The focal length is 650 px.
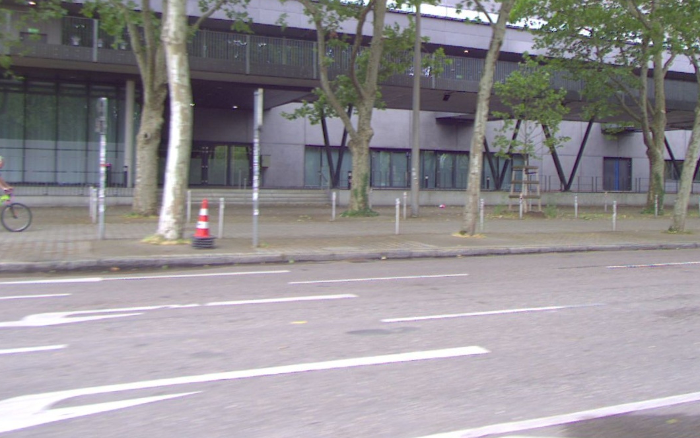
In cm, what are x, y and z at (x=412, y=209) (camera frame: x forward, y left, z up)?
(2365, -227, 35)

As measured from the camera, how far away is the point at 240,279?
9.53 metres

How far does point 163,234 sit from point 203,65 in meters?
14.7

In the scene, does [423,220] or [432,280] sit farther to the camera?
[423,220]

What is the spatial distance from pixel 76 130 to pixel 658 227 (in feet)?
77.8

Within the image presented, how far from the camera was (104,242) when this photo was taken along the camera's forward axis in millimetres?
12690

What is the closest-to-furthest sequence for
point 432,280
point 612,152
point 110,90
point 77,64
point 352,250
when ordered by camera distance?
1. point 432,280
2. point 352,250
3. point 77,64
4. point 110,90
5. point 612,152

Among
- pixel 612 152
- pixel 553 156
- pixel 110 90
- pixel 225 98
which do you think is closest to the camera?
pixel 110 90

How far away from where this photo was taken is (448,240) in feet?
48.5

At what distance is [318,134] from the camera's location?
41.5 meters

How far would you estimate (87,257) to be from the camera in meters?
11.4

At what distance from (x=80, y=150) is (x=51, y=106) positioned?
2.23m

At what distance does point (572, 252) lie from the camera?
13.8 metres

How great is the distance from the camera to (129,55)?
25.3 m

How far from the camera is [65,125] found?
28634mm

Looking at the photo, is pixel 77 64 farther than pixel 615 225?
Yes

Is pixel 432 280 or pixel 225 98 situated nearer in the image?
pixel 432 280

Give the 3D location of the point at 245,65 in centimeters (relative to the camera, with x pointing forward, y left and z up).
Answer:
(2712, 443, 623)

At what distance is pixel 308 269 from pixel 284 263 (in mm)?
997

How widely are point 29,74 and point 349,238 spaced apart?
20.0 m

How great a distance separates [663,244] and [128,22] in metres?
17.0

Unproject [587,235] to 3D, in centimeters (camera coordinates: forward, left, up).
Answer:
(1676, -612, -40)

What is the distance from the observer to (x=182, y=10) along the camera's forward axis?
12.9 metres
